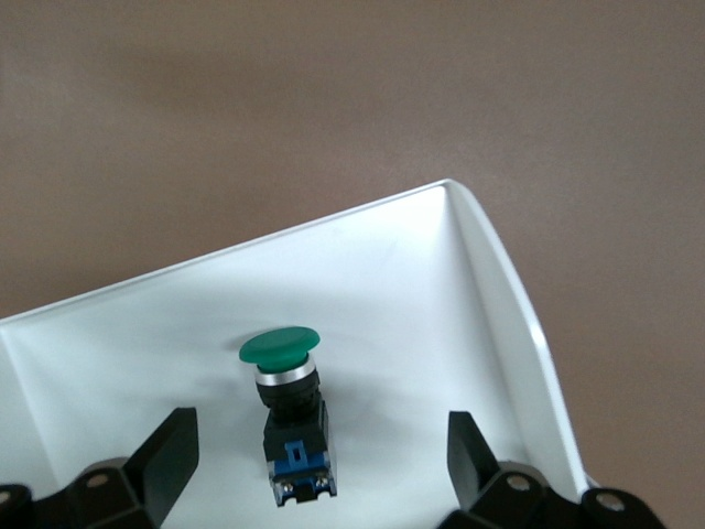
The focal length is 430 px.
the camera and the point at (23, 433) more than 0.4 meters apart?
No
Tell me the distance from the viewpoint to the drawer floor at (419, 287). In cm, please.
The camera is 23.9 centimeters from the drawer floor at (419, 287).
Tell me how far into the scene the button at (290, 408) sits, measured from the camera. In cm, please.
The depth is 21.1 centimeters.
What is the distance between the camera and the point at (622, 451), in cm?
Estimated at 32.9 centimeters.
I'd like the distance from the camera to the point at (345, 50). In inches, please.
Roughly 11.8 inches from the viewpoint.
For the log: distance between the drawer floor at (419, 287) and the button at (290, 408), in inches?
approx 3.7 inches
